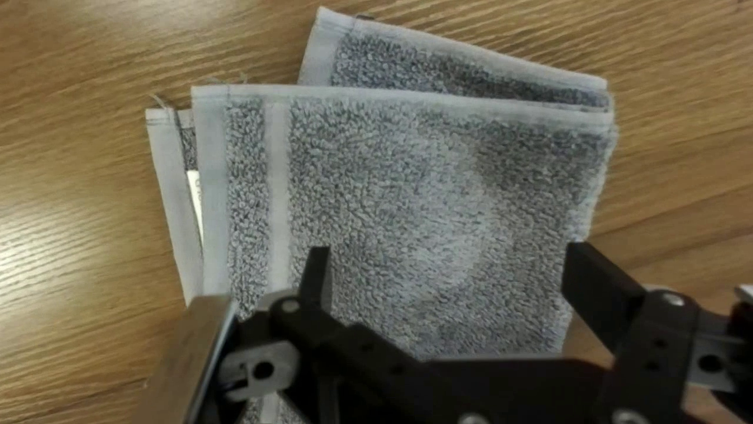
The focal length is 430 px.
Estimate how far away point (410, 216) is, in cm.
20.5
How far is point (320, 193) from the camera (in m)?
0.20
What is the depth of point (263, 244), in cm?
21.3
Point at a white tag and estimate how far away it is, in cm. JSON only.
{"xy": [195, 186], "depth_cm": 20.6}
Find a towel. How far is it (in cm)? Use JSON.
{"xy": [443, 184], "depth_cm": 20.1}
